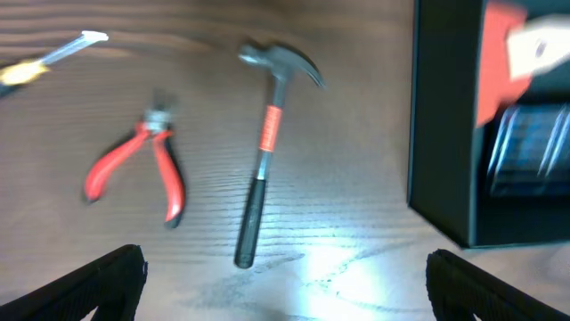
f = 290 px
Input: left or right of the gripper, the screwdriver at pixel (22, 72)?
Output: left
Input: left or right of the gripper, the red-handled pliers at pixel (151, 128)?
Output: left
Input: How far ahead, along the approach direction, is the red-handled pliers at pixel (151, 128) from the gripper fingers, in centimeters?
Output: 14.3 cm
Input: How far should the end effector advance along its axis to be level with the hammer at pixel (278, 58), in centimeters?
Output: 16.1 cm
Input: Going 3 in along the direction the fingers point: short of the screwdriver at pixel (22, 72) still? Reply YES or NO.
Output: YES
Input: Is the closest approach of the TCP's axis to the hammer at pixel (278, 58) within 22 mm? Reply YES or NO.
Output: NO
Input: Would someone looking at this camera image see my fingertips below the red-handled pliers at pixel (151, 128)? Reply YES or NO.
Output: YES
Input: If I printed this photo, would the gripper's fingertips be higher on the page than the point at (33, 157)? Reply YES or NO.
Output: NO
